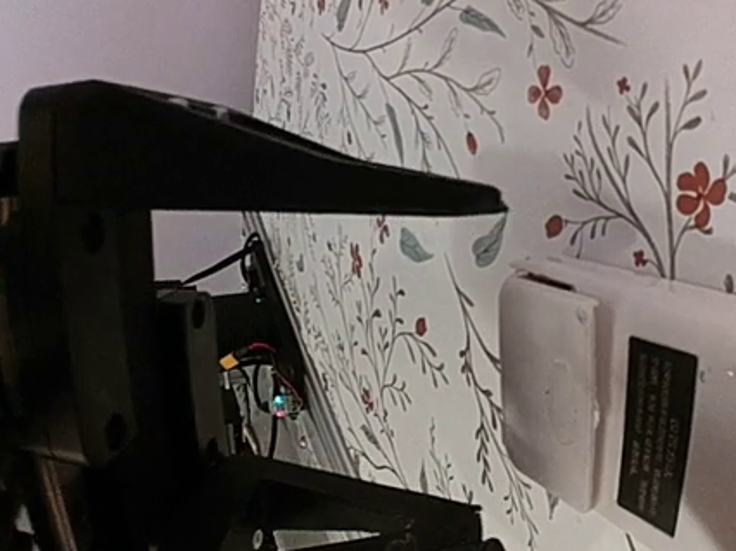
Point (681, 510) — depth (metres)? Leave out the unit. 0.091
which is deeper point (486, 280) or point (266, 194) point (486, 280)
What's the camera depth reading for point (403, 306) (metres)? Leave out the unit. 0.256
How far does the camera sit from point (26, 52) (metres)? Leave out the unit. 0.527
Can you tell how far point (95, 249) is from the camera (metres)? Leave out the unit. 0.106
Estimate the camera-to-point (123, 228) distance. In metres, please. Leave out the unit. 0.128
